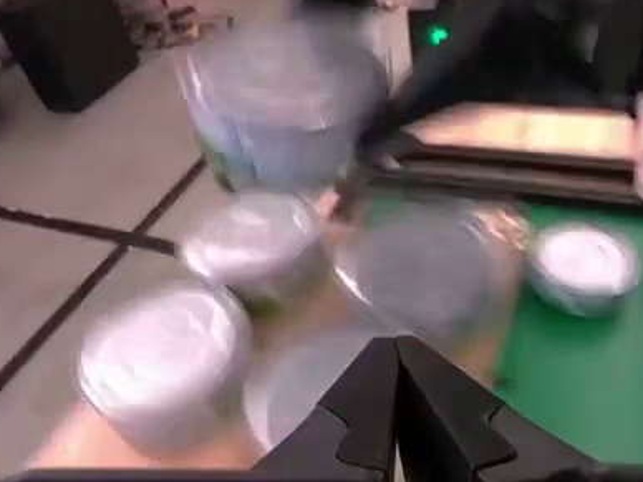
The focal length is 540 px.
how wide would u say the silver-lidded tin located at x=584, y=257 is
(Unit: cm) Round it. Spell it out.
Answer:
Eight centimetres.
